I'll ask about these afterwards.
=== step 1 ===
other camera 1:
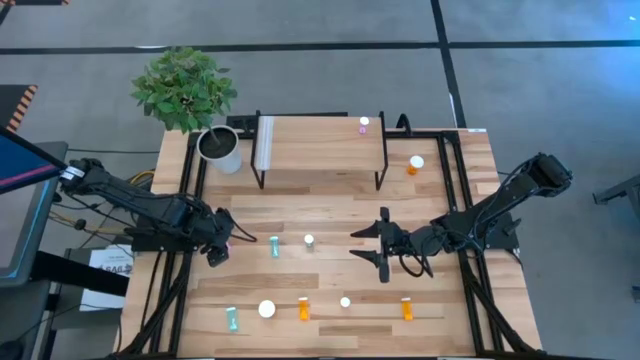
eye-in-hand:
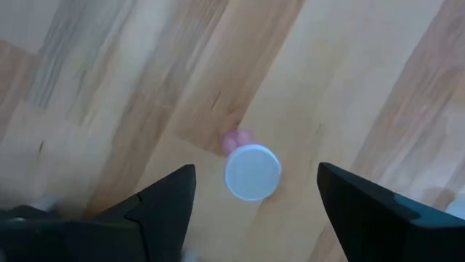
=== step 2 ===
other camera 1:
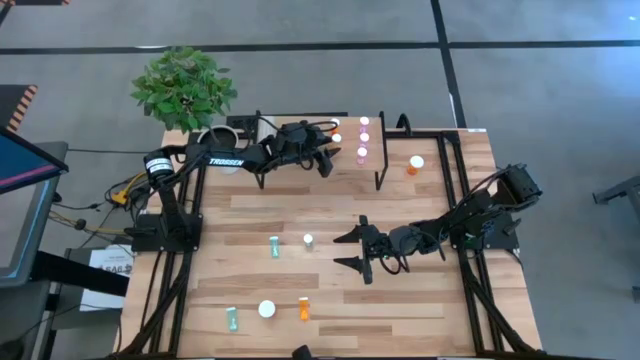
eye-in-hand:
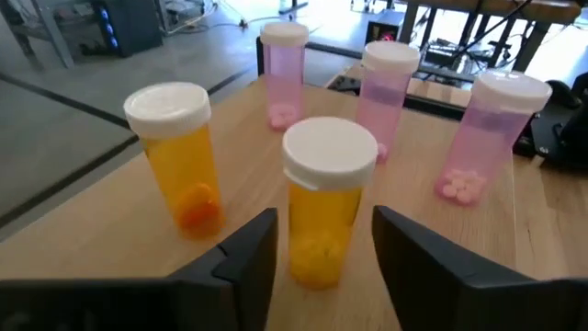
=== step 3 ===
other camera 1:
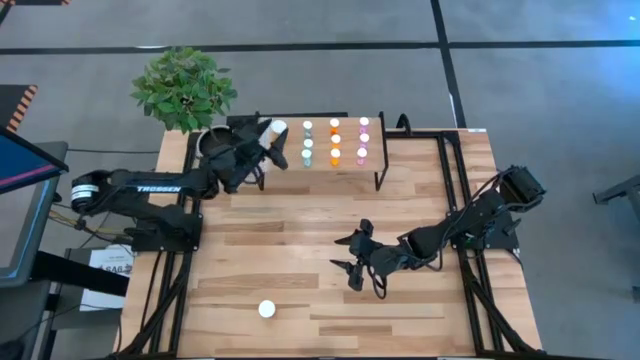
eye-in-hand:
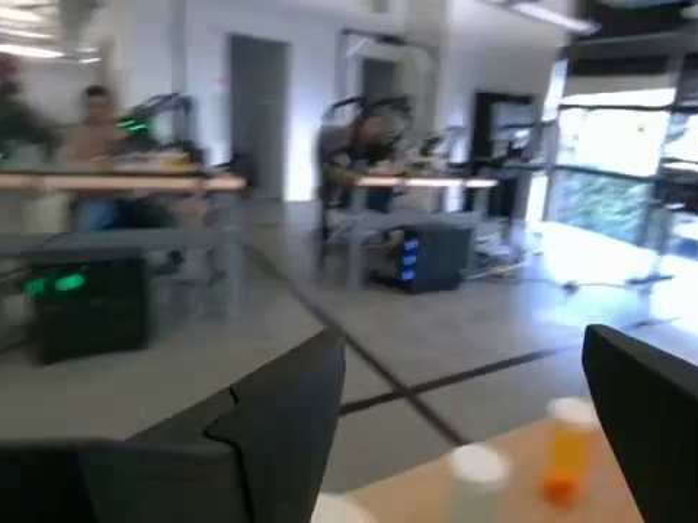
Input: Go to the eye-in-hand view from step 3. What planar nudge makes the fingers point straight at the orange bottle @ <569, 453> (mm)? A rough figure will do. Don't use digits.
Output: seventy-eight millimetres right and one hundred forty-five millimetres down
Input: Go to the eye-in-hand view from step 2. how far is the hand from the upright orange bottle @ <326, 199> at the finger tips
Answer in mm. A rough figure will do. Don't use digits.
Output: thirty-three millimetres
